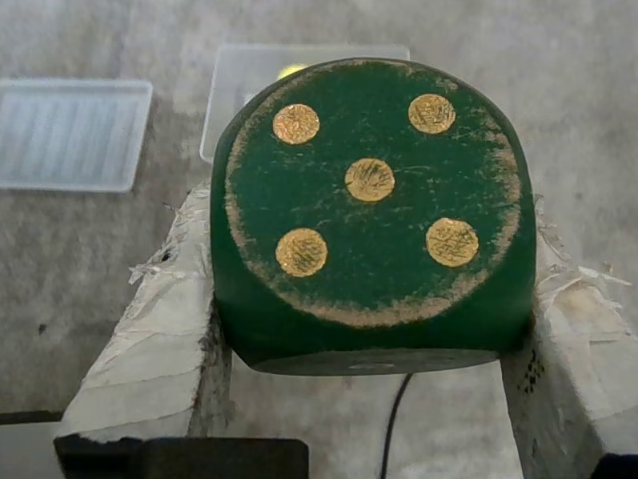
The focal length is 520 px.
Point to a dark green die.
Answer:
(363, 142)

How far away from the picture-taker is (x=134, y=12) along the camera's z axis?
0.837m

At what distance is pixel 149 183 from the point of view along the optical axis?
2.430 feet

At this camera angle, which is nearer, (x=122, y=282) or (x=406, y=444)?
(x=406, y=444)

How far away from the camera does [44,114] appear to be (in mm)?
792

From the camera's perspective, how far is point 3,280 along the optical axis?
0.720 metres

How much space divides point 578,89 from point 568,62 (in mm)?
45

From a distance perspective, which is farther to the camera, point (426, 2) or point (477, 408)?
point (426, 2)

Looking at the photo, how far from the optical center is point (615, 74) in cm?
72.1

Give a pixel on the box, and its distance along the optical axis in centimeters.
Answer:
[234, 74], 77.3 centimeters

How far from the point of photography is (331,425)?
62.4 centimetres

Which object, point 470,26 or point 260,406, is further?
point 470,26

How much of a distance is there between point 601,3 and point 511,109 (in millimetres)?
232

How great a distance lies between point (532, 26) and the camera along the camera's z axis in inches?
29.76

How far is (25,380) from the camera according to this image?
676 mm

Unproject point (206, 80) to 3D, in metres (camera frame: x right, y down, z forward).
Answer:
(-0.174, -0.245, 0.785)

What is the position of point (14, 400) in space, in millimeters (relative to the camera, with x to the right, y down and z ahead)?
(-397, 210, 669)

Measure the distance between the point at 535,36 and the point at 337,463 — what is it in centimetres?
65.1

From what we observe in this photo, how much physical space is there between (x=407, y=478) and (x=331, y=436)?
9.7 centimetres
